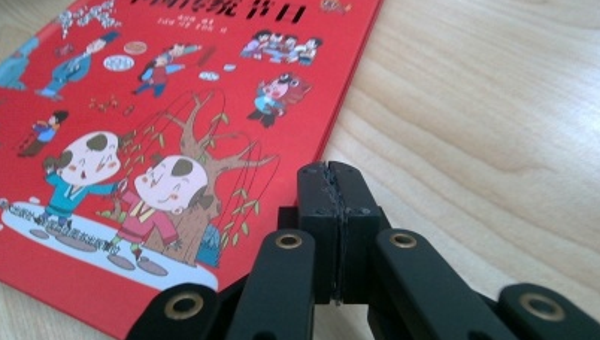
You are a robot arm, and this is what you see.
more remote of the surface at (441,245) and the surface at (139,133): the surface at (139,133)
the surface at (270,224) distance from viewpoint: 0.11 m
the surface at (178,213) camera depth: 0.11 m
sensor-to-surface at (42,203) distance: 0.12 m
the surface at (200,185) camera depth: 0.12 m
sensor-to-surface at (105,148) distance: 0.13 m
